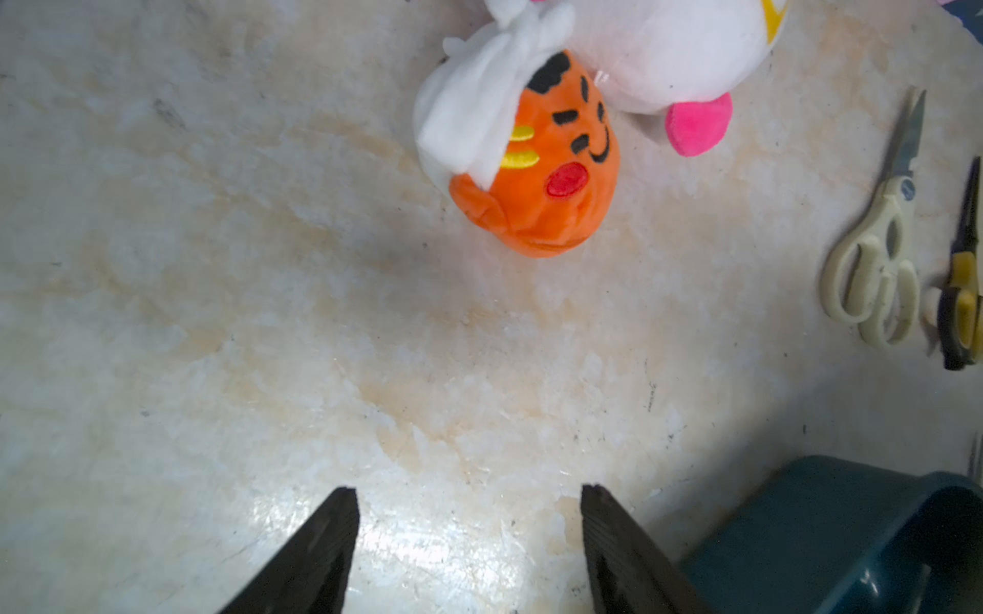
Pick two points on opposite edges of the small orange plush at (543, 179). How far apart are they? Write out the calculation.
Actual span ≈ 6.9 cm
Edge pixels: (497, 237), (605, 103)
Span in the image = sqrt((605 - 497)^2 + (237 - 103)^2) = 172 px
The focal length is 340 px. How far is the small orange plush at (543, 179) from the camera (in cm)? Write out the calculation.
Depth = focal length * actual span / span in the image = 340 * 6.9 / 172 = 13.6 cm
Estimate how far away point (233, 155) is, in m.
0.155
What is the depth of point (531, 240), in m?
0.144
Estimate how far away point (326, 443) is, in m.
0.161
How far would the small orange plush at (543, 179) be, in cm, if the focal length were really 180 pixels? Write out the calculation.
Depth = focal length * actual span / span in the image = 180 * 6.9 / 172 = 7.2 cm
